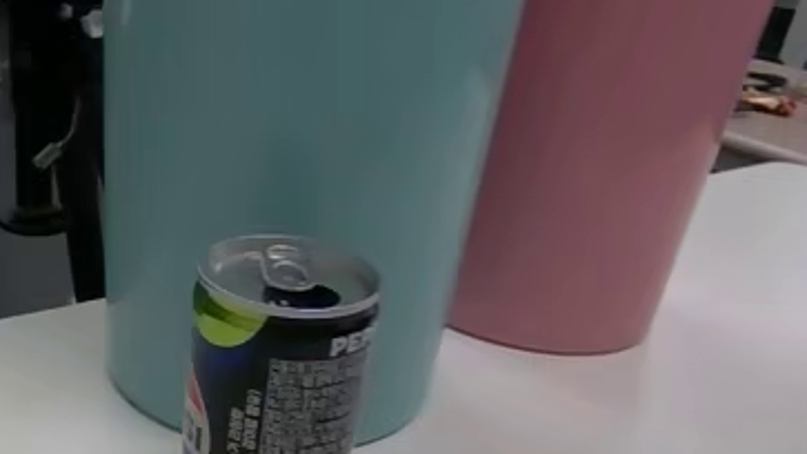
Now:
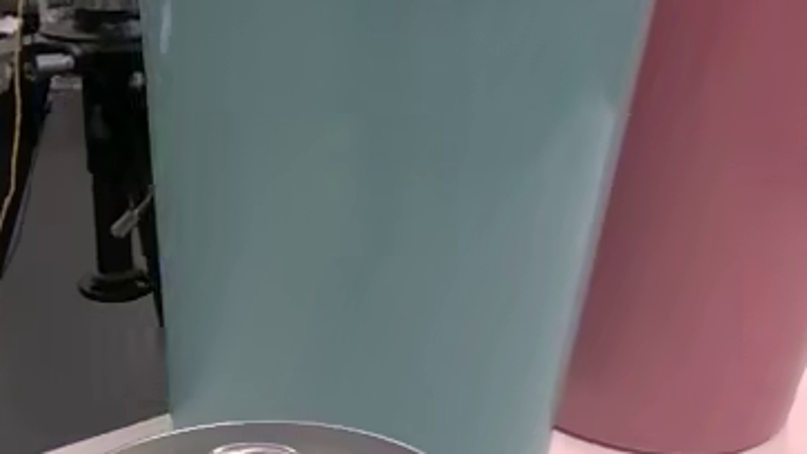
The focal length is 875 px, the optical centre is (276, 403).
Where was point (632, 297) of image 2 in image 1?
[521, 201]
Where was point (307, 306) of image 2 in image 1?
[245, 141]
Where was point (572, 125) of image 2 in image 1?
out of view
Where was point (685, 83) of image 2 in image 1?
[571, 4]
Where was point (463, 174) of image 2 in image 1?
[384, 25]
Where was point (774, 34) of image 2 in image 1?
out of view
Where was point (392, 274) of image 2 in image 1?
[320, 114]
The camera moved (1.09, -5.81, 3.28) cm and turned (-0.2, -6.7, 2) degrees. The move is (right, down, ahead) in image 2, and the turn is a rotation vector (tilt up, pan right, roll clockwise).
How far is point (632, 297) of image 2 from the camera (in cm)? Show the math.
Same point in image 1: (521, 201)
Lens distortion: small
Corrected for the turn = (521, 201) rotated by (0.2, 6.7, -2) degrees = (628, 179)
Parallax in y = 179 - 297 = -118 px
Pixels from centre = 179 - 403 = -224 px
Depth = (focal length * move down - pixels from centre * move ahead) / parallax = (875 * (-5.81) - (-224) * 3.28) / (-118) = (-5083.75 - (-734.72)) / (-118) = -4349.03 / (-118) = 36.9 cm
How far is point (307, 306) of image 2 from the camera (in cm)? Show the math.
Same point in image 1: (245, 141)
Lens distortion: small
Corrected for the turn = (245, 141) rotated by (0.2, 6.7, -2) degrees = (338, 137)
Parallax in y = 137 - 306 = -169 px
Pixels from centre = 137 - 403 = -266 px
Depth = (focal length * move down - pixels from centre * move ahead) / parallax = (875 * (-5.81) - (-266) * 3.28) / (-169) = (-5083.75 - (-872.48)) / (-169) = -4211.27 / (-169) = 24.9 cm
